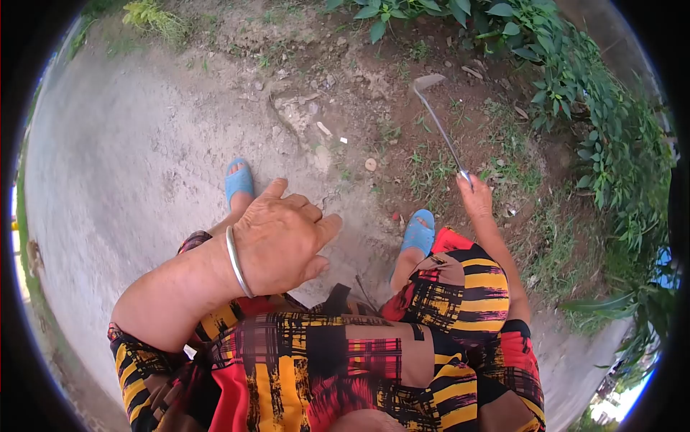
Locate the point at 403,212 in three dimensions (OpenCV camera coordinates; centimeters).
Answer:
(15.3, -1.6, 62.7)

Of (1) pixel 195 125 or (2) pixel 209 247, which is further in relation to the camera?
(1) pixel 195 125

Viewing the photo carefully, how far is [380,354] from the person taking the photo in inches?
7.34

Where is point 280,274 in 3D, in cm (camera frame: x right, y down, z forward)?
(-5.9, 4.8, 17.7)

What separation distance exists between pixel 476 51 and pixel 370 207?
2.171 ft

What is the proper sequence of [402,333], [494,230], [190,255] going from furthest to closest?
[494,230] > [402,333] > [190,255]

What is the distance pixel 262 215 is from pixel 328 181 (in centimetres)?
43.1

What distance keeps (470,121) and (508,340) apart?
0.53 metres

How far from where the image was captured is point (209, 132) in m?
0.57

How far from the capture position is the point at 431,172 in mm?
576

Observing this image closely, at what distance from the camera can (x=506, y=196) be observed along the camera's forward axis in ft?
1.82

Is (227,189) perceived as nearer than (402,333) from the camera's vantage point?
No

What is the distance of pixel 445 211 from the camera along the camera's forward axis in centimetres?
62.6

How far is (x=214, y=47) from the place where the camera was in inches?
19.43

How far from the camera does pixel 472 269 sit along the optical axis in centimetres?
22.6

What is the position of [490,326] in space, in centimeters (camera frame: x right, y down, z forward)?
(16.3, 12.6, 19.6)

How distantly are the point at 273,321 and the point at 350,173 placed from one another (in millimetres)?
459

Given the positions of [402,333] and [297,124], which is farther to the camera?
[297,124]

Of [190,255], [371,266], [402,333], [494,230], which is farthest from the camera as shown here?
[371,266]

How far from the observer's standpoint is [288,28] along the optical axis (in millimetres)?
444

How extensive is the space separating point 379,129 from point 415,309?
46.6 cm

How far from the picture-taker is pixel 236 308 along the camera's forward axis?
0.23 meters

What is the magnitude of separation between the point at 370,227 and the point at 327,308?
0.32 meters
